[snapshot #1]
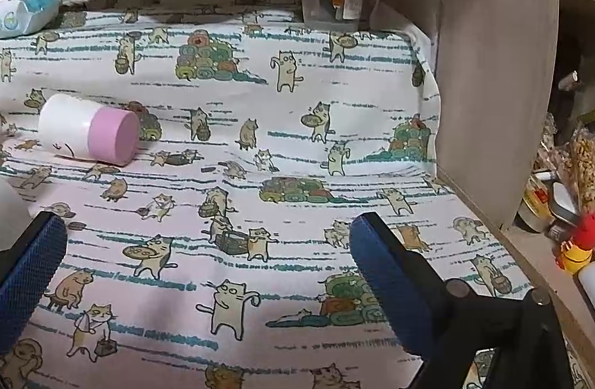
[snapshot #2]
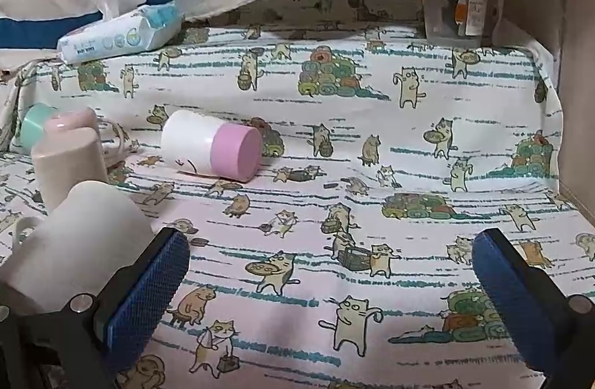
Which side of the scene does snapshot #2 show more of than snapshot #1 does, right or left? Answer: Left.
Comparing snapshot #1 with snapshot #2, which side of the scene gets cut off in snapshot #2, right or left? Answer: Right.
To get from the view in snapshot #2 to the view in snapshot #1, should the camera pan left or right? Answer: Right.
